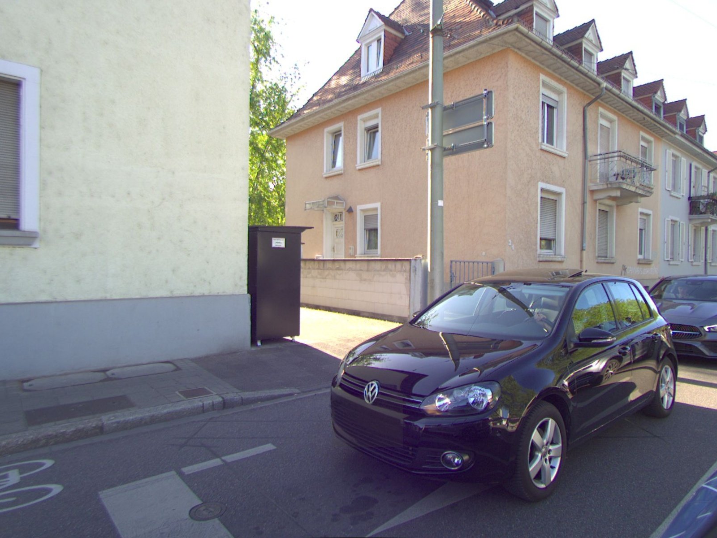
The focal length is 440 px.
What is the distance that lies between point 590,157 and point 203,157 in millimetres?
13424

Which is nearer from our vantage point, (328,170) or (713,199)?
(328,170)

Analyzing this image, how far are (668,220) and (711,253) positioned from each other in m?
7.66

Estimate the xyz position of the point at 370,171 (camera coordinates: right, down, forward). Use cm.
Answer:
(46, -347, 1635)

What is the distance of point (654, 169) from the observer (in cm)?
1954

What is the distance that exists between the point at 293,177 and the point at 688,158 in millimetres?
19889

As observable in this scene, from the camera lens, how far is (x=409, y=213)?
1485 centimetres

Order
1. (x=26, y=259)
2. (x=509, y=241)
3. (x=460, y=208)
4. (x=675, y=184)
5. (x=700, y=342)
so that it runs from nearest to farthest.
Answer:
(x=26, y=259), (x=700, y=342), (x=509, y=241), (x=460, y=208), (x=675, y=184)

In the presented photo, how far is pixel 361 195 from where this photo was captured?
1675cm

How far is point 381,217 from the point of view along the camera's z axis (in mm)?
15878

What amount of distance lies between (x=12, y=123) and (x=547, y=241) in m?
13.6

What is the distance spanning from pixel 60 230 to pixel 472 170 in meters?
10.5

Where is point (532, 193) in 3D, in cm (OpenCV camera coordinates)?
(505, -212, 1290)

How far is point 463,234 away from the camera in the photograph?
43.4 feet

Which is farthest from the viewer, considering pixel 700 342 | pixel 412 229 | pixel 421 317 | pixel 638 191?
pixel 638 191

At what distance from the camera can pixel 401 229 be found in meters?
15.1

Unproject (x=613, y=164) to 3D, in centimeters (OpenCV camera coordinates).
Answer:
(974, -384, 1694)

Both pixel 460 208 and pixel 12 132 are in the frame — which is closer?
pixel 12 132

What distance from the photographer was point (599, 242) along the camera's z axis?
52.3 feet

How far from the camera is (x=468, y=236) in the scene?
13.1m

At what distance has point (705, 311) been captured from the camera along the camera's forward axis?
7211 millimetres

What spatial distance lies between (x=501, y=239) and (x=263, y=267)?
7357mm

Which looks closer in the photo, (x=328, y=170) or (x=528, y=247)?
(x=528, y=247)
